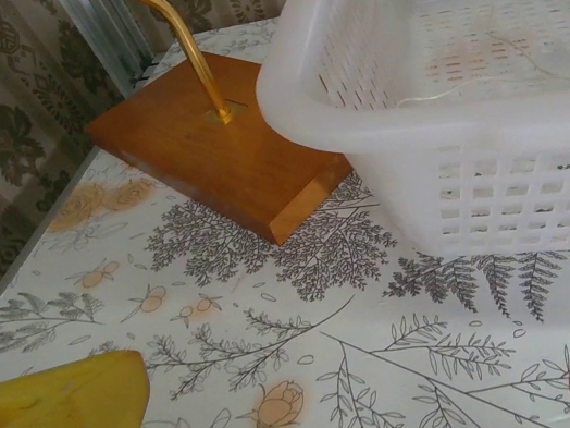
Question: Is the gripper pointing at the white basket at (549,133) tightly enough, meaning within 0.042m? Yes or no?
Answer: no

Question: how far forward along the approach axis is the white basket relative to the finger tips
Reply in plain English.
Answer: The approach depth from the fingertips to the white basket is about 0.02m.

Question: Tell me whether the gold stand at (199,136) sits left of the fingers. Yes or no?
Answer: yes

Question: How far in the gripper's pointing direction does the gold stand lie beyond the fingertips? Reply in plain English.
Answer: Along the tool axis, the gold stand sits beyond the tool tip by 0.20m.

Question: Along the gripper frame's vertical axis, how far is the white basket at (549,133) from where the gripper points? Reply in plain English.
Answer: The TCP, moving up or down in the gripper's frame to center on the white basket at (549,133), needs to go 0.05m up.

